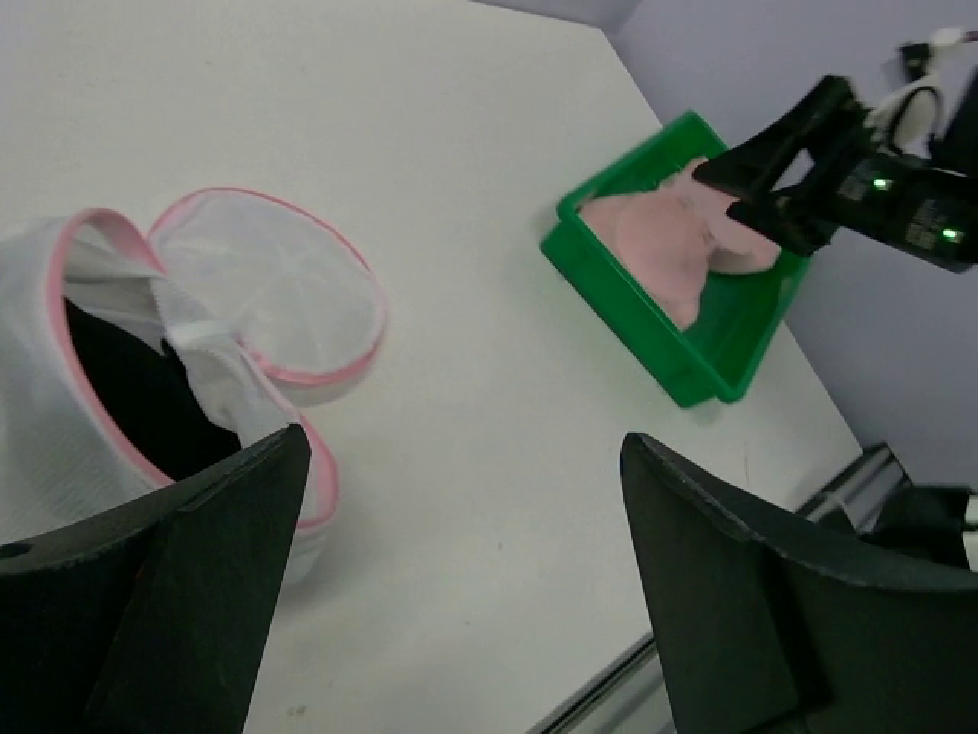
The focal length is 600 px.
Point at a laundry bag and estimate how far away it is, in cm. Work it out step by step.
Pixel: (269, 268)
Edge pixels: (195, 193), (366, 368)
Apparent size = sqrt((366 - 195)^2 + (368 - 193)^2) = 245 px
Real size: about 16.4 cm
Distance from the camera = focal length * real size / apparent size = 600 * 16.4 / 245 = 40.2 cm
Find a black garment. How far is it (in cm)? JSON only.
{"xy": [141, 383], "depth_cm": 29.0}
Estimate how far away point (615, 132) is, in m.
0.770
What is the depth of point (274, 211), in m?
0.434
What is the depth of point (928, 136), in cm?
44.8
